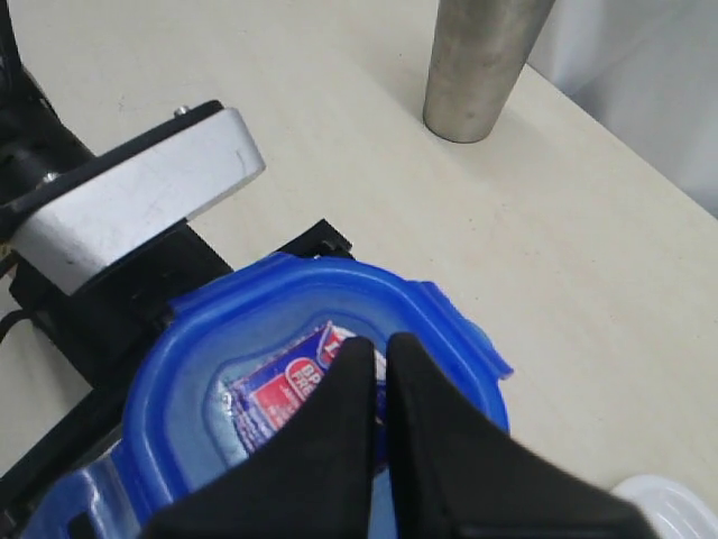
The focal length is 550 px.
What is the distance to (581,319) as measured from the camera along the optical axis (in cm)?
37.8

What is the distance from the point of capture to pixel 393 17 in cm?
59.9

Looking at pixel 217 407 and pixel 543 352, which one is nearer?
pixel 217 407

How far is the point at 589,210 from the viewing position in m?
0.448

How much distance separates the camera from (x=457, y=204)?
0.433 m

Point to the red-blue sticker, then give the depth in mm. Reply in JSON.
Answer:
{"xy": [286, 387], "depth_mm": 130}

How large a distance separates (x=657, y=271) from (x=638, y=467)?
15.9 cm

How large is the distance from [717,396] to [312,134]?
345 mm

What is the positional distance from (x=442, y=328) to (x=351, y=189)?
29.4cm

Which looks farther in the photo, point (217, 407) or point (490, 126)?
point (490, 126)

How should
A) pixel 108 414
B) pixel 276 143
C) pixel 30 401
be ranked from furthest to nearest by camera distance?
pixel 276 143 → pixel 30 401 → pixel 108 414

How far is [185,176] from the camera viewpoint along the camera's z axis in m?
0.156

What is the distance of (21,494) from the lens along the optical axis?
0.517ft

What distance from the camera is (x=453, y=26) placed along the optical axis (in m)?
0.410

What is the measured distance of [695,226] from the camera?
45.2cm

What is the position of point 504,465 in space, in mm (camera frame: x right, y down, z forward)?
(18, 26, 67)

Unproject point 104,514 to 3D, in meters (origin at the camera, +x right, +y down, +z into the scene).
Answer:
(-0.053, 0.056, 0.118)

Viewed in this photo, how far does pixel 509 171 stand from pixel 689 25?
17.2 cm

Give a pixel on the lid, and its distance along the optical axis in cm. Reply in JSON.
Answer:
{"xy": [214, 338], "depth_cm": 13.8}
